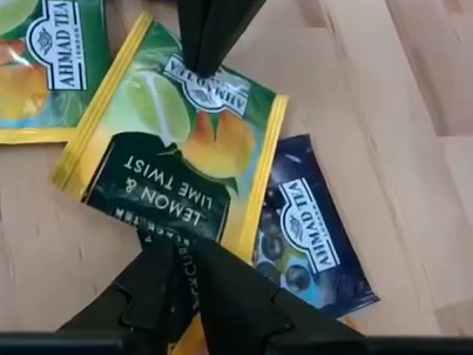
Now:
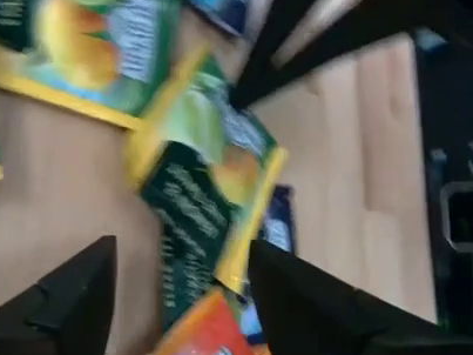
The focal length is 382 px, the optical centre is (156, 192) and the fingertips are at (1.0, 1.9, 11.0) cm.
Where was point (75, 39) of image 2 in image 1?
out of view
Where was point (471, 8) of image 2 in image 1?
out of view
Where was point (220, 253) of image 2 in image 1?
[220, 236]
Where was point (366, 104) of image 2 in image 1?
[403, 11]
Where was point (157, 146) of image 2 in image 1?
[99, 145]
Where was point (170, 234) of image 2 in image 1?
[145, 233]
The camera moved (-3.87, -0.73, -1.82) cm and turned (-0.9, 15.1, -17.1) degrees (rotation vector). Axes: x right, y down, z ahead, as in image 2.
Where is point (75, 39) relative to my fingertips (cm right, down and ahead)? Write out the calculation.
Same point in image 1: out of view, so can't triangulate
Depth ≈ 11.8 cm
Right of the camera = (x − centre x) × depth ÷ focal length = (75 − 156) × 11.8 ÷ 382 = -2.5 cm
Down from the camera = (y − centre y) × depth ÷ focal length = (39 − 192) × 11.8 ÷ 382 = -4.7 cm
From the fingertips = (right, down, depth) − fingertips = (-2.5, -4.7, 11.8) − (1.0, 1.9, 11.0) = (-3.5, -6.6, 0.8) cm
Between the fingers? no
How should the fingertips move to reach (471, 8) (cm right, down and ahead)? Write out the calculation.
Same point in image 1: out of view, so can't triangulate
Depth ≈ 10.8 cm
Right of the camera = (x − centre x) × depth ÷ focal length = (471 − 156) × 10.8 ÷ 382 = 8.9 cm
Down from the camera = (y − centre y) × depth ÷ focal length = (8 − 192) × 10.8 ÷ 382 = -5.2 cm
From the fingertips = (right, down, depth) − fingertips = (8.9, -5.2, 10.8) − (1.0, 1.9, 11.0) = (7.9, -7.1, -0.2) cm
Between the fingers? no
